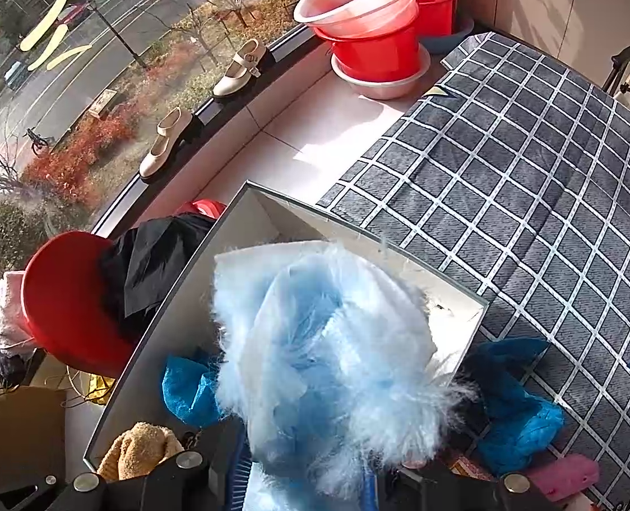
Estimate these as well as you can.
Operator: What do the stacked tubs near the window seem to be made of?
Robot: Plastic
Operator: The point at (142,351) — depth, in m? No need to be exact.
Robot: About 0.24 m.
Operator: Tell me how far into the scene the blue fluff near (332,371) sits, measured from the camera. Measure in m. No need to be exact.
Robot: 0.09 m.
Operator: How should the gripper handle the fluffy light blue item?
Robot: Grip it gently and lift it slowly so the loose fibres don't snag or pull out.
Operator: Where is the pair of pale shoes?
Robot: The shoes are on the ledge next to the window.
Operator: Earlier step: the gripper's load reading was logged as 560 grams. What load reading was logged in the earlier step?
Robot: 560 grams
